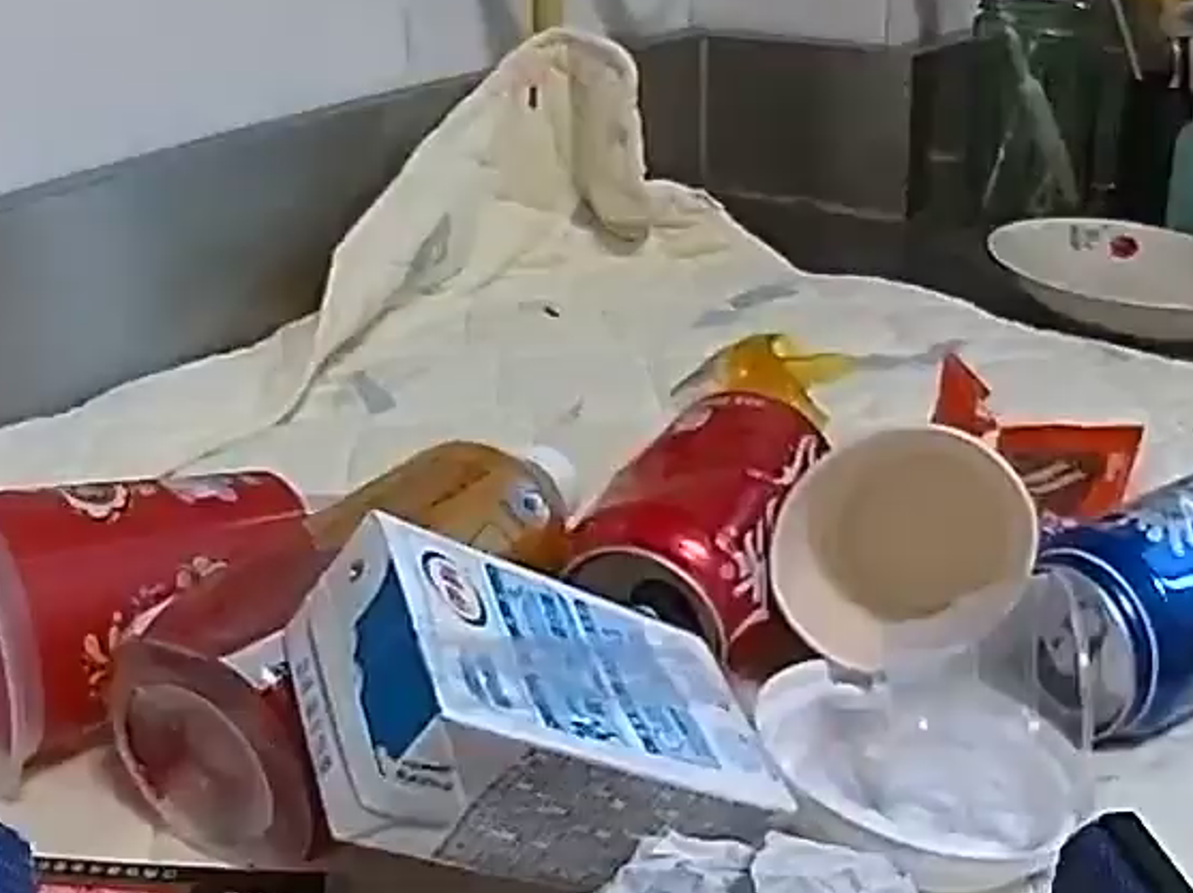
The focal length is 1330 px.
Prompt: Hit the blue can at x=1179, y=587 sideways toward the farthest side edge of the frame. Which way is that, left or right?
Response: left

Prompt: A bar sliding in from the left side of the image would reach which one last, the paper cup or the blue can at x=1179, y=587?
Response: the blue can

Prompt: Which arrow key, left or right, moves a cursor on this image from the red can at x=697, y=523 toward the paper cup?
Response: right

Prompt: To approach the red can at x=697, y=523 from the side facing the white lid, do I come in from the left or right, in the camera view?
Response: right

